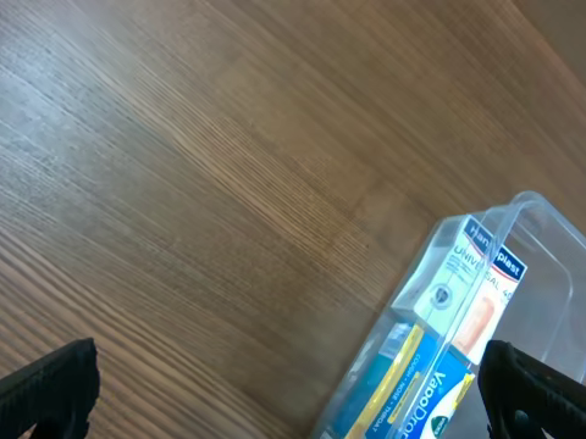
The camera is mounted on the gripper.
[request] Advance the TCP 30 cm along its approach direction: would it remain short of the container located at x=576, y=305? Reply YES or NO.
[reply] NO.
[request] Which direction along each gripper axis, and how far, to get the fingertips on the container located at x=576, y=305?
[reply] Right: 24.9 cm, down: 14.6 cm, forward: 20.5 cm.
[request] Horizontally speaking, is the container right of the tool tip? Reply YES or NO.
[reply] YES.
